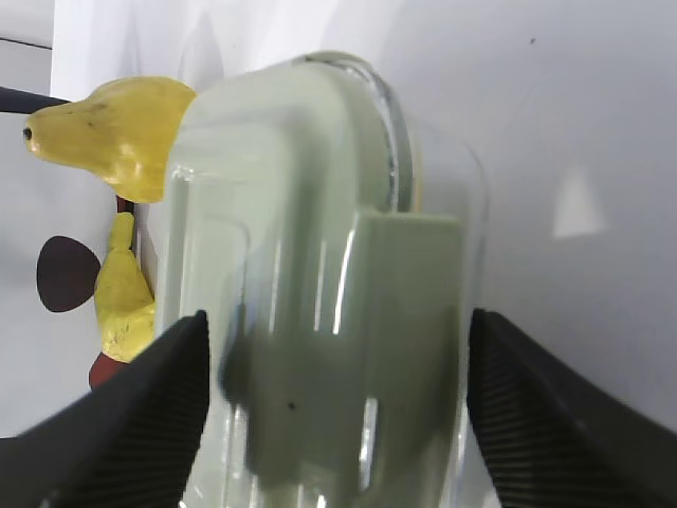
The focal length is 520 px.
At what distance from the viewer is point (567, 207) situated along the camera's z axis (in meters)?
0.127

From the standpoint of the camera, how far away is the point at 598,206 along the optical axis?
12.1 cm

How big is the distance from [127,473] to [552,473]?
6.3 centimetres

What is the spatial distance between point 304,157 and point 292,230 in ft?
0.048

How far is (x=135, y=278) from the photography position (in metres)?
0.355

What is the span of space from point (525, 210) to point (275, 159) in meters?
0.069

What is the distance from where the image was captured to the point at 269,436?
4.10 inches

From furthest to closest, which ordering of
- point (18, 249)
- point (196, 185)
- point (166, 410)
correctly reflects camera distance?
point (18, 249)
point (196, 185)
point (166, 410)

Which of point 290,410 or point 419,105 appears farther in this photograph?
point 419,105

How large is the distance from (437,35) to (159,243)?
246 millimetres

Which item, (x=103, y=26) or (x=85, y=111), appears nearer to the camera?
(x=85, y=111)

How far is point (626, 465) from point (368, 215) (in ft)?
0.172

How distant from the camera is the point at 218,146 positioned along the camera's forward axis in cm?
13.0

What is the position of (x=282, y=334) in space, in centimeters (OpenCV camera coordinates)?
(-1.1, 2.0, 10.3)

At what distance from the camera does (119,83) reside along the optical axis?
27.2cm

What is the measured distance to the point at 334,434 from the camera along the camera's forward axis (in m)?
0.096

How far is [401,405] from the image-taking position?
0.098 meters

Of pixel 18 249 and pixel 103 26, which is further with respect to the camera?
pixel 103 26

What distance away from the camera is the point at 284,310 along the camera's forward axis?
103 millimetres

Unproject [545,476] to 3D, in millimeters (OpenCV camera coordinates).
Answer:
(32, 38, 81)

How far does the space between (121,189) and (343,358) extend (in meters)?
0.224

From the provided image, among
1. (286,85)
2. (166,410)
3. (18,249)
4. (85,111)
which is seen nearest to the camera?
(166,410)

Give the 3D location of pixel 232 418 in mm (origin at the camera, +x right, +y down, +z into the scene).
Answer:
(-24, 41, 117)
